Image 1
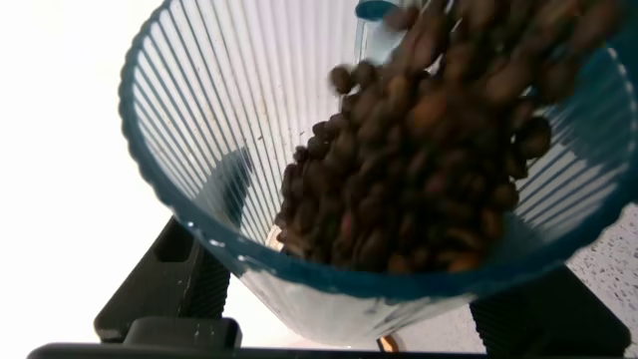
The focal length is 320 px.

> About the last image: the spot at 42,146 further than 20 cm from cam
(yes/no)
yes
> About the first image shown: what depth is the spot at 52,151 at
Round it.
39 cm
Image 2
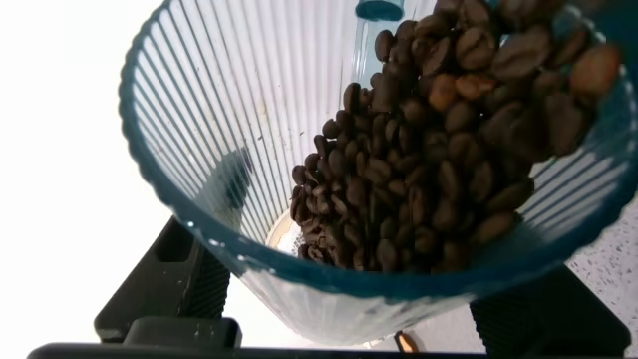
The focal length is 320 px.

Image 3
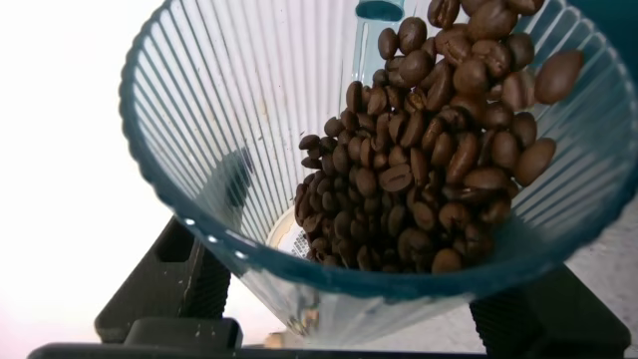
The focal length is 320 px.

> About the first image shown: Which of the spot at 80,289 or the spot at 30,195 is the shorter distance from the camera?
the spot at 30,195
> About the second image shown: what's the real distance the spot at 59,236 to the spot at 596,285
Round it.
60 cm
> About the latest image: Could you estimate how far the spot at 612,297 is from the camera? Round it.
19 cm
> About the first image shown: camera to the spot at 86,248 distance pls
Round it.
47 cm
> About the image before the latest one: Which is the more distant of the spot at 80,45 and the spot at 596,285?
the spot at 80,45
